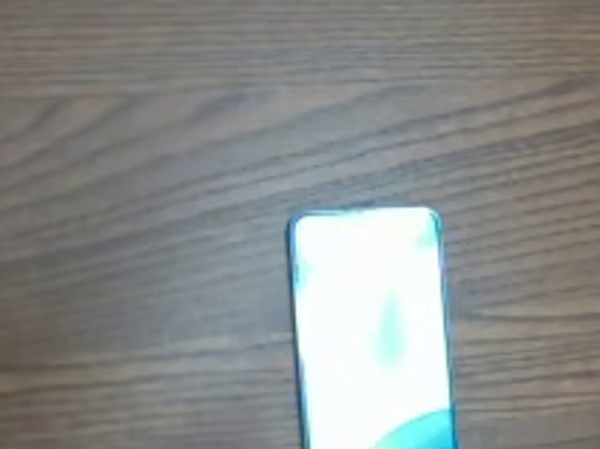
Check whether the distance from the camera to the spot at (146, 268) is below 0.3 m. Nope.
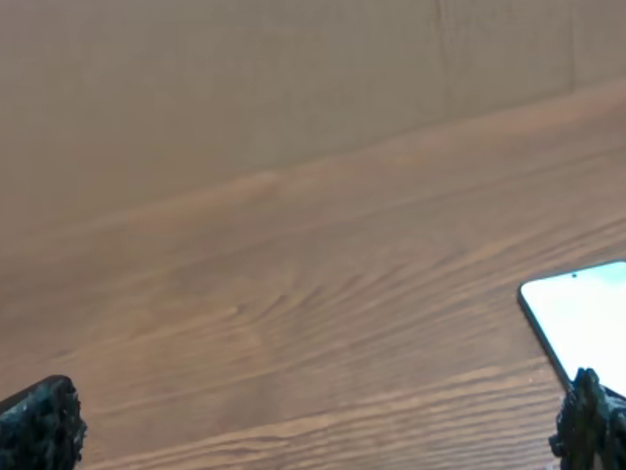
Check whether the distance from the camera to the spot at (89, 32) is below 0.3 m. Nope.
